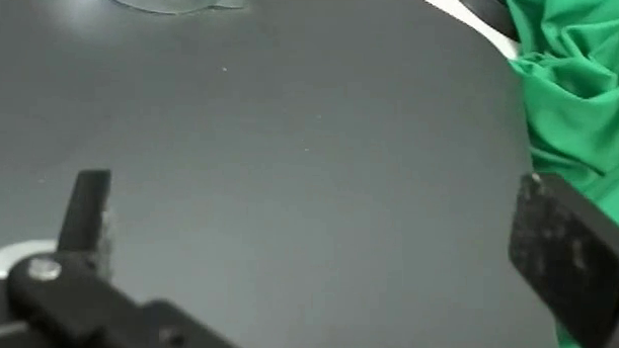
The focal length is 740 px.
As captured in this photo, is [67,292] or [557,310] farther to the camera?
[557,310]

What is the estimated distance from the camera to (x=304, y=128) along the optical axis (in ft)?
1.63

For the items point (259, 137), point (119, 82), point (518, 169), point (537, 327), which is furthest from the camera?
point (518, 169)

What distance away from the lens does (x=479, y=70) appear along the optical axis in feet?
2.20

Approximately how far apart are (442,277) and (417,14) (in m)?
0.27

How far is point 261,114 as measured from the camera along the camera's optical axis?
48.1cm

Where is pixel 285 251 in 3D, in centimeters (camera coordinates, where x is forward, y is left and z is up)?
(42.8, 1.5, -4.3)

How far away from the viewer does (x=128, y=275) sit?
362 millimetres

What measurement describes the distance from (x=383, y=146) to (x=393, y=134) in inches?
0.77

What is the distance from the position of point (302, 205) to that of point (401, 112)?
148mm

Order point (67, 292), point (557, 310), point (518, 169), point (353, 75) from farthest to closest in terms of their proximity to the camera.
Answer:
point (518, 169), point (353, 75), point (557, 310), point (67, 292)

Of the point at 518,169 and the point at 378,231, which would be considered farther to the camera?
the point at 518,169

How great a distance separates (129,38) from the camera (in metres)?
0.45

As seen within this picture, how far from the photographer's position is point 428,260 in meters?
0.49

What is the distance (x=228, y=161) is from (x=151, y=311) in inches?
13.67

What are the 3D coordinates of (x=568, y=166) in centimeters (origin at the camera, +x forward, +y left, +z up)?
(68.4, -21.6, 0.9)

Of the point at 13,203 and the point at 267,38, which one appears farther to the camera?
the point at 267,38

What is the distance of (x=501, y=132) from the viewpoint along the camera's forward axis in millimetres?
629

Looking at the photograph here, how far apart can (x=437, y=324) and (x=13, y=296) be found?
0.38 meters

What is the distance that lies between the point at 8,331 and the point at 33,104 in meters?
0.30

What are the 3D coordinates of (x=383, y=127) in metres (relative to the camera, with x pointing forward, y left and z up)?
(0.545, -0.051, 0.033)

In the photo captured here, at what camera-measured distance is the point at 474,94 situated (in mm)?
640

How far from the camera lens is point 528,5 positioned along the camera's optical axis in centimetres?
75.0
